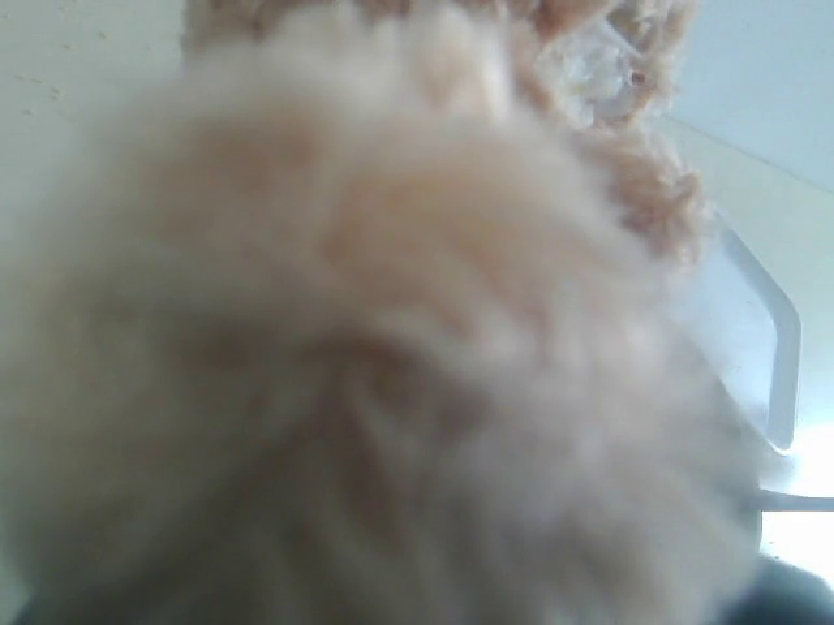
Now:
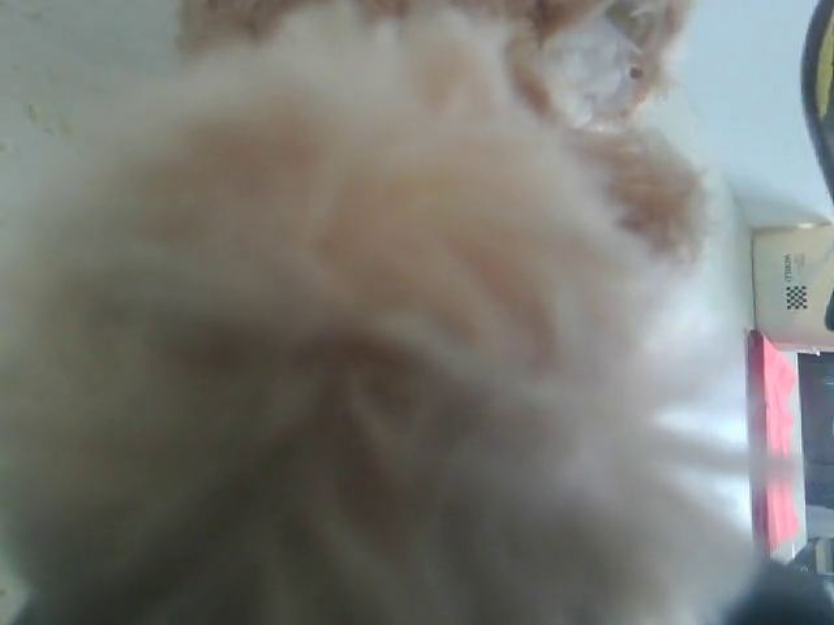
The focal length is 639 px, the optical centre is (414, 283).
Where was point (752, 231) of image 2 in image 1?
out of view
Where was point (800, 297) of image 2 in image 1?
out of view
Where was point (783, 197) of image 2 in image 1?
out of view
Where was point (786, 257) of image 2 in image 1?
out of view
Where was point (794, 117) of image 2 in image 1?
out of view
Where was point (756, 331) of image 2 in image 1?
out of view
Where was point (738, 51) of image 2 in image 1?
out of view
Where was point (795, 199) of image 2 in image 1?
out of view
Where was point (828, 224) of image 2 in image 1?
out of view
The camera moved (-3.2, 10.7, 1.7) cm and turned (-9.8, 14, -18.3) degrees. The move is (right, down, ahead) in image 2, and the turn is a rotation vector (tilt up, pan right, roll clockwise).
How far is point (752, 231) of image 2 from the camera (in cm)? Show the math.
In image 1: out of view, so can't triangulate
Depth by eye ≈ 128.4 cm
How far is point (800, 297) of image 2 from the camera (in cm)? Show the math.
In image 1: out of view, so can't triangulate
Depth by eye ≈ 122.3 cm
